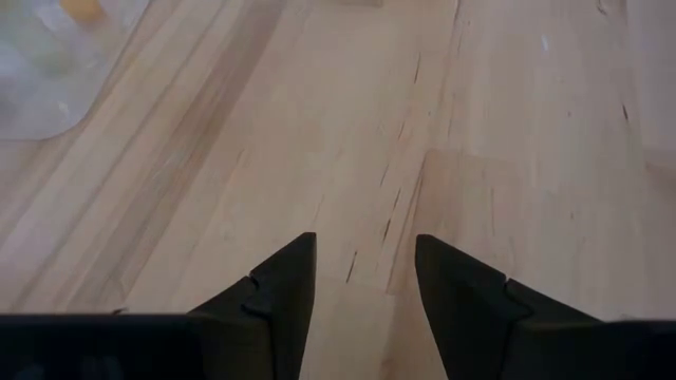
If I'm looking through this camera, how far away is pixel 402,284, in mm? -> Depth: 140 millimetres.
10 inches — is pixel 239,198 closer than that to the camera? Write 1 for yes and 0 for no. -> 1
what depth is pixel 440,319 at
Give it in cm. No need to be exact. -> I'd estimate 9 centimetres.
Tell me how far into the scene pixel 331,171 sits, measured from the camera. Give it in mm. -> The depth is 170 millimetres.
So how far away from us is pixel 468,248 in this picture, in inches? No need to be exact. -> The camera is 6 inches from pixel 468,248.
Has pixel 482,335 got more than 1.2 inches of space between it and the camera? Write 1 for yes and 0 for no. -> 1
